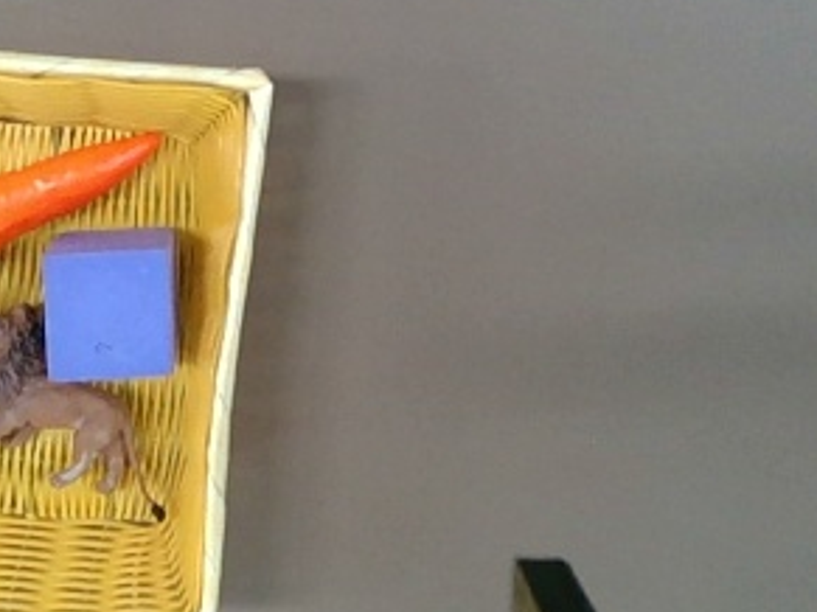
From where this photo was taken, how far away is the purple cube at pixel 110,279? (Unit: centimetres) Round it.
51 cm
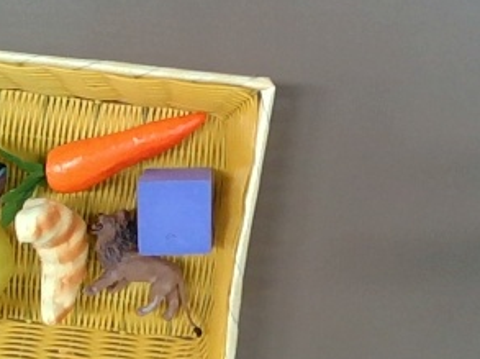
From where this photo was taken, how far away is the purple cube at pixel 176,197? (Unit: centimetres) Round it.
51 cm
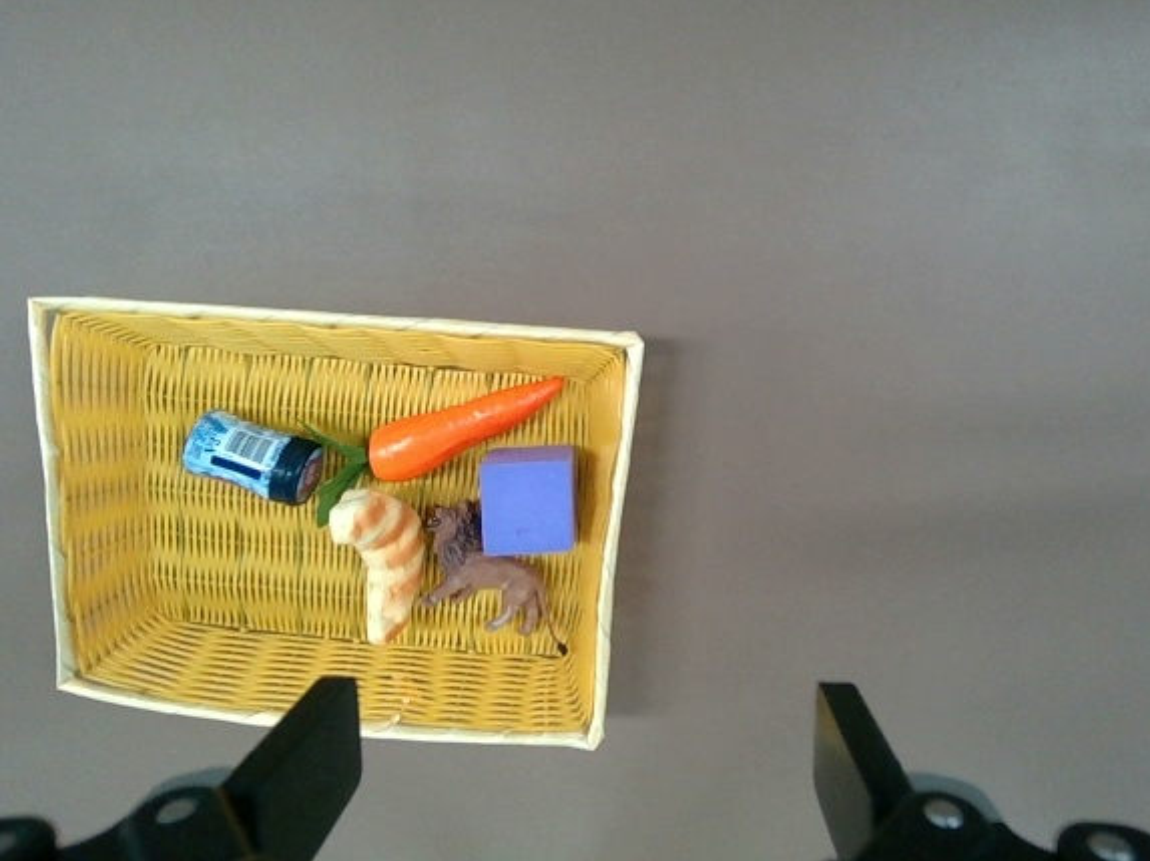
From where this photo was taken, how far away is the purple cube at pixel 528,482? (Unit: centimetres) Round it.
51 cm
